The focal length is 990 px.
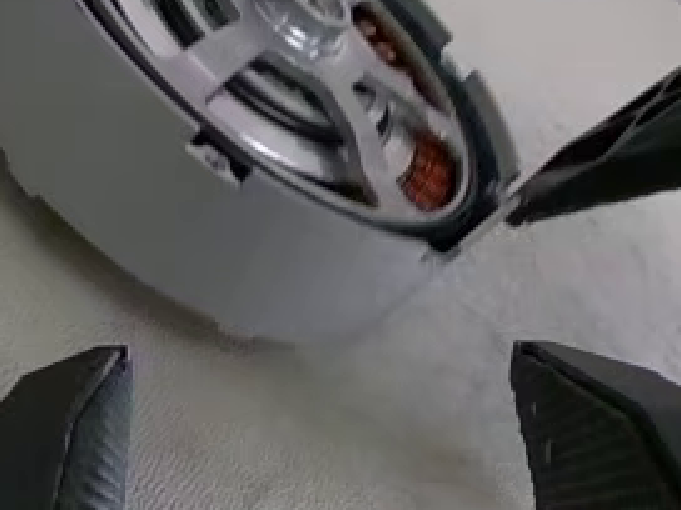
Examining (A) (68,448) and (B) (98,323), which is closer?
(A) (68,448)

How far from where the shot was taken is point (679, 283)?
32.1cm

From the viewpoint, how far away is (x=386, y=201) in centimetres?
16.0

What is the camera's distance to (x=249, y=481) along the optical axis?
0.15m

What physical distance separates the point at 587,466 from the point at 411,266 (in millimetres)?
76

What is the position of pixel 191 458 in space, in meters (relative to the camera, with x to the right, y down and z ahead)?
(-0.022, 0.030, 0.142)

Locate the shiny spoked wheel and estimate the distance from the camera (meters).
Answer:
[254, 33], 0.160 meters

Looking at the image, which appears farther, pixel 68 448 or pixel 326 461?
pixel 326 461

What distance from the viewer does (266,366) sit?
167 millimetres

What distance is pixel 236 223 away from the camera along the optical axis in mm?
141

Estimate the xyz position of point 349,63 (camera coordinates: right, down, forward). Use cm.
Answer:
(0.1, -3.3, 17.5)

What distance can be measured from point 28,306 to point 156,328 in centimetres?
2.3

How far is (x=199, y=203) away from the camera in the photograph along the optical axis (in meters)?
0.14

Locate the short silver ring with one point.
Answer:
[166,156]

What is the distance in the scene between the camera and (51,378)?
0.323ft

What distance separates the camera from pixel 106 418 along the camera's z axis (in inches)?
3.89

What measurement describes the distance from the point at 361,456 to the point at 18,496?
0.340 feet

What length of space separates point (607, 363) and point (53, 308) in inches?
3.14
